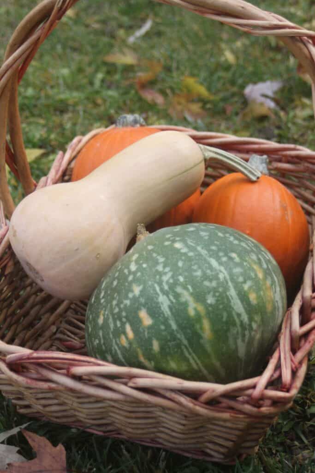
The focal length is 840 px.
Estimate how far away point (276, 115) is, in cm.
130.3
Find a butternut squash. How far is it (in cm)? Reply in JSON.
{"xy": [103, 212], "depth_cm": 78.9}
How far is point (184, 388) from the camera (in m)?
0.658
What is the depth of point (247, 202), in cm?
85.3
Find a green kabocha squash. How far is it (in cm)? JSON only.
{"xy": [189, 306], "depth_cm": 70.5}
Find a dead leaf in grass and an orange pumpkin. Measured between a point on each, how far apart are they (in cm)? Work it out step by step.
Dead leaf in grass: pixel (147, 79), depth ≈ 139.4 cm
Orange pumpkin: pixel (116, 145), depth ≈ 90.7 cm
Difference in the image plane ≈ 16.4 cm
Depth difference = 139.4 - 90.7 = 48.7 cm
Straight-line distance = sqrt(difference in the image plane^2 + depth difference^2) = sqrt(16.4^2 + 48.7^2) = 51.4 cm
